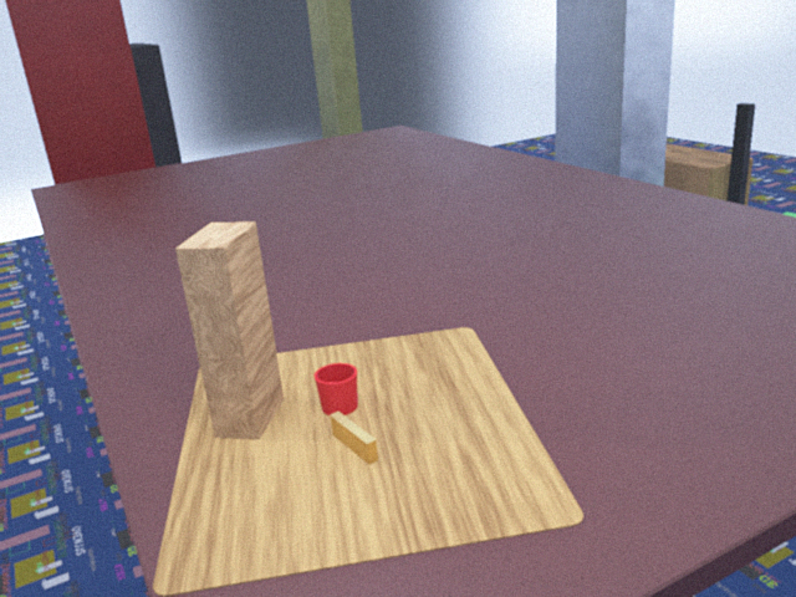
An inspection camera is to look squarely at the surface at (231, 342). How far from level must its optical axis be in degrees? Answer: 0°.
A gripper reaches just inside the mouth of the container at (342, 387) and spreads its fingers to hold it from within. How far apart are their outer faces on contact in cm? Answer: 3.8 cm.
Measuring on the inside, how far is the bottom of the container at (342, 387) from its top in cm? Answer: 3.3 cm.
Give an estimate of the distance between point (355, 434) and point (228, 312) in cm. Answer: 15.6 cm.
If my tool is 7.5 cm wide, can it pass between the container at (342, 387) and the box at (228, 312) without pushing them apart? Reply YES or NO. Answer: NO.
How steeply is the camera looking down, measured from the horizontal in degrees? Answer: 23°.
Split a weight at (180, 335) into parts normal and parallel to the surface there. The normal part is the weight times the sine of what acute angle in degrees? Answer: 90°.
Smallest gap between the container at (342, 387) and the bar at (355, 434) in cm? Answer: 2.5 cm.
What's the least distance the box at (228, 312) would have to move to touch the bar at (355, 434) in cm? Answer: 6.8 cm.
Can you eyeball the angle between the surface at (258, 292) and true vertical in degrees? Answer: 0°.
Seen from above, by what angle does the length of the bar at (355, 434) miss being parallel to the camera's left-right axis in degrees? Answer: 54°.
